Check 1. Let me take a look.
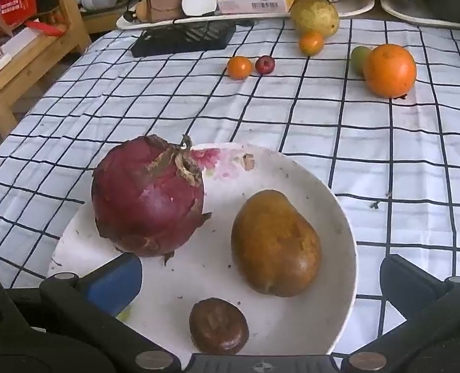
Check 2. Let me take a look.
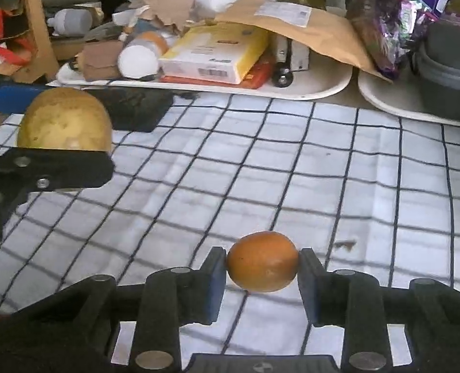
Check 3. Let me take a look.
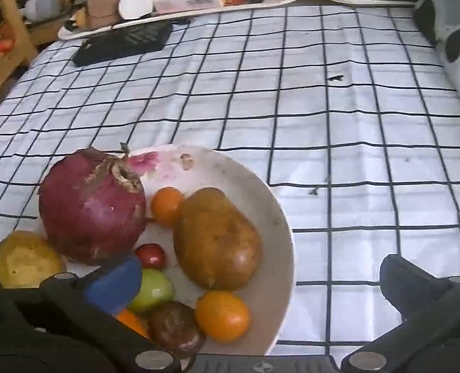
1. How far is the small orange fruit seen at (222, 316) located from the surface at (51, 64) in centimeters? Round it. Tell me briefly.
It's about 50 centimetres.
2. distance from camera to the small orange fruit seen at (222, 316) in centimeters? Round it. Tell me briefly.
Depth: 19 centimetres.
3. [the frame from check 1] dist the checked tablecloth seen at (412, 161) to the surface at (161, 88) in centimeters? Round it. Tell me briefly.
It comes to 29 centimetres.
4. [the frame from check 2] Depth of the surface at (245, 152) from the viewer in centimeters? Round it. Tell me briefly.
It's about 34 centimetres away.
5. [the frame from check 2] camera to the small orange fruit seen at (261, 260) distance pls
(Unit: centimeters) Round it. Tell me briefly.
Its depth is about 14 centimetres.
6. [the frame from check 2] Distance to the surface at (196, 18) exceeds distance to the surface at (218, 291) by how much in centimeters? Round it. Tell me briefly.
Looks like 36 centimetres.
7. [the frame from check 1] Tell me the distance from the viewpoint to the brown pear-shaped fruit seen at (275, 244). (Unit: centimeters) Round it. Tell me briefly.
I'd estimate 20 centimetres.
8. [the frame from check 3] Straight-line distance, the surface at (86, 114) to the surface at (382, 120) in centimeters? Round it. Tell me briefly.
Roughly 32 centimetres in a straight line.
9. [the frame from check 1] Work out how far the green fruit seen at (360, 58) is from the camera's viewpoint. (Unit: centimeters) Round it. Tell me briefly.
35 centimetres or so.
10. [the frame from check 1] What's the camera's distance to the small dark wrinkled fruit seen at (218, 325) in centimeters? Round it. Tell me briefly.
Roughly 19 centimetres.
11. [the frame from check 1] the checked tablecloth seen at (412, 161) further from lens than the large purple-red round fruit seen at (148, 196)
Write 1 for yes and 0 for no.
1
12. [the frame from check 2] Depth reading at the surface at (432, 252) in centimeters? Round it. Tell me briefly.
Depth: 23 centimetres.
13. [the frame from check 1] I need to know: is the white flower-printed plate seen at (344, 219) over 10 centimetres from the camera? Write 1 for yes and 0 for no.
1
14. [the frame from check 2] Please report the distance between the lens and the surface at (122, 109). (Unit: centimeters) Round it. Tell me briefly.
41 centimetres.
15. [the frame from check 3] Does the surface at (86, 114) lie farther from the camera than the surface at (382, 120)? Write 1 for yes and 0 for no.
1
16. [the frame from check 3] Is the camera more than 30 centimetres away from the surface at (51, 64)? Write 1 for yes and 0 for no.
1
